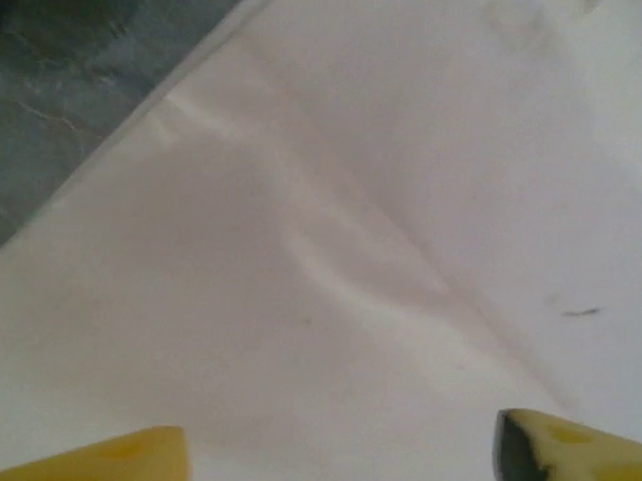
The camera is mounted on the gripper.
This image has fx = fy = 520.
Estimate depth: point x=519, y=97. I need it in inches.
It's roughly 5.5 inches from the lens.
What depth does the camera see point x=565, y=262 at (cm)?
Point x=565, y=262 sits about 15.1 centimetres away.
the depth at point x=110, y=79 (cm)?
It's 12.2 centimetres away.
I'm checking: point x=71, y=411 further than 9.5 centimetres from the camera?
yes
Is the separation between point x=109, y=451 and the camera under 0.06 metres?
no
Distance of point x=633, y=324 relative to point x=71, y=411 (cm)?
About 16.7 centimetres apart.
